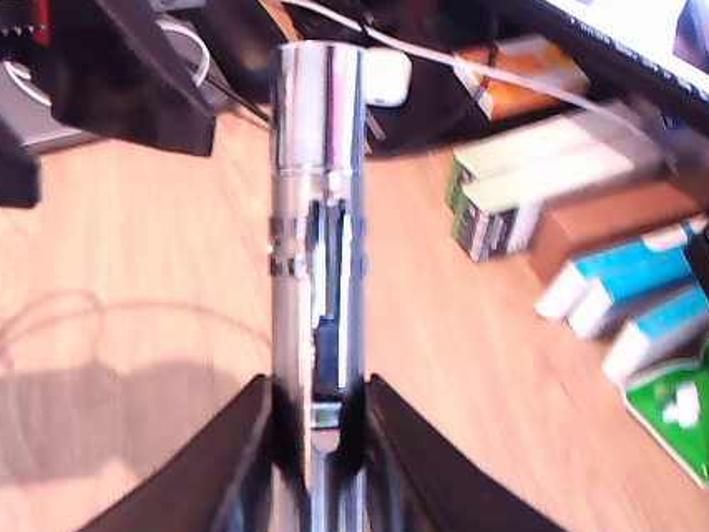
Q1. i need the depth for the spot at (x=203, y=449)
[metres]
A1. 0.101

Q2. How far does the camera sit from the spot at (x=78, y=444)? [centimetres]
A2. 43.9

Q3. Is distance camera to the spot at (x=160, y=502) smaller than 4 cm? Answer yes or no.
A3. No.

